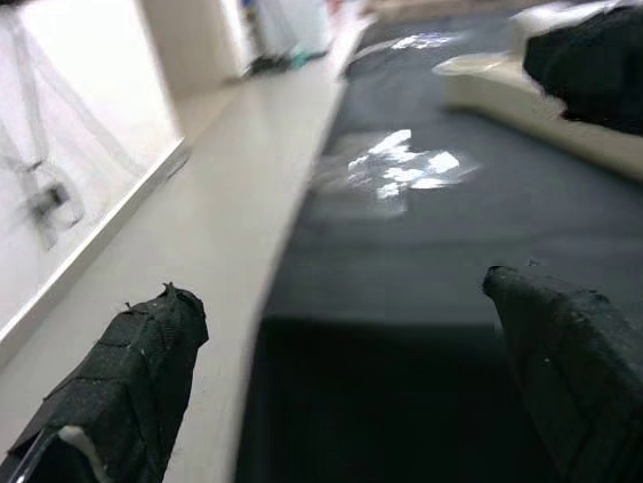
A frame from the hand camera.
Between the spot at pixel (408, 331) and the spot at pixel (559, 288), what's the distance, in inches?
Roughly 5 inches.

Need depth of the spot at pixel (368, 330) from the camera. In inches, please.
About 9 inches.

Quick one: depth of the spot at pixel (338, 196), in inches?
The camera is 13 inches from the spot at pixel (338, 196).

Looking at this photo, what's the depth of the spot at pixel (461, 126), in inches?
Around 16 inches.

